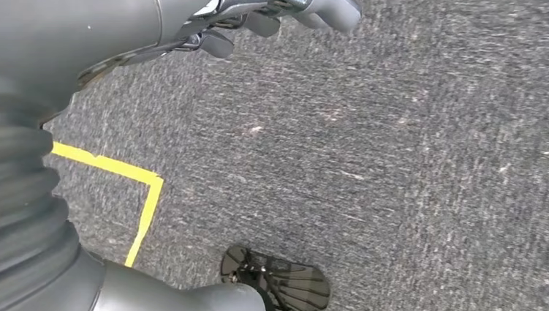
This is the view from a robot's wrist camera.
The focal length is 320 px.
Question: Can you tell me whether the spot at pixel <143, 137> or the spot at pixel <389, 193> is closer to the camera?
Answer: the spot at pixel <389, 193>

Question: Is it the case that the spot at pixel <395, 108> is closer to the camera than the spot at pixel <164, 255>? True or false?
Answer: true

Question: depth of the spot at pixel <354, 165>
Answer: 42.7 centimeters

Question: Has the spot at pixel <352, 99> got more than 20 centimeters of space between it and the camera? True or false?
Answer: true

